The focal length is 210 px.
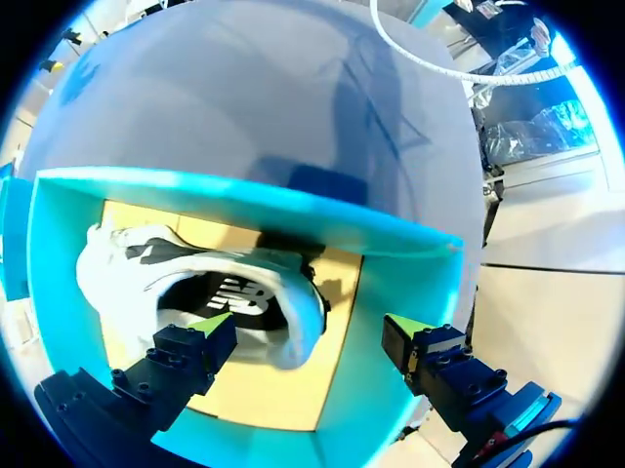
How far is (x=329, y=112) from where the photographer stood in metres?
0.231

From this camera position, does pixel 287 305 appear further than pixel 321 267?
No

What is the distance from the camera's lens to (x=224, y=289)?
164mm

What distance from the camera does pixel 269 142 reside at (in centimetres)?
21.9

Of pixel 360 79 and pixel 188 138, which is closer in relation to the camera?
pixel 188 138

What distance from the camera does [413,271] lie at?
13.0 cm

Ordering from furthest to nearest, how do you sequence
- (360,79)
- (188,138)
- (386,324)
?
(360,79) > (188,138) > (386,324)

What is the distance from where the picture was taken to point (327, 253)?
0.220 m

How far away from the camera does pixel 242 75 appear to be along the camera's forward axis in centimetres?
21.5

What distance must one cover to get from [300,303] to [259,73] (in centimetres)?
30.2

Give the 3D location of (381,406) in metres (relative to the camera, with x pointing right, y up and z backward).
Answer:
(0.055, -0.129, -0.113)

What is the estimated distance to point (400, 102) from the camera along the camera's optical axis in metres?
0.250

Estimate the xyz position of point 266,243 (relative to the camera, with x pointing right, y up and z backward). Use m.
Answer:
(-0.046, -0.005, -0.212)

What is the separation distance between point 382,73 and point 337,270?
327 millimetres

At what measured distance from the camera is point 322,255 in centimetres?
22.0

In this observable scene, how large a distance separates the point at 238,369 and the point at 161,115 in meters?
0.356

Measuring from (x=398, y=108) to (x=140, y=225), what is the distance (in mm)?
392

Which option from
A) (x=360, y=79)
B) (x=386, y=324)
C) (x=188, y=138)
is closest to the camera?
(x=386, y=324)

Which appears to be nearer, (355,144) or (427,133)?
(355,144)

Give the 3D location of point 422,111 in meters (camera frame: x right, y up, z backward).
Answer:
(0.185, 0.210, -0.256)

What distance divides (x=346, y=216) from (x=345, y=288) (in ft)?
0.505

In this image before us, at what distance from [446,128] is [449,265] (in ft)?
1.023

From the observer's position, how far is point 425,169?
0.819ft
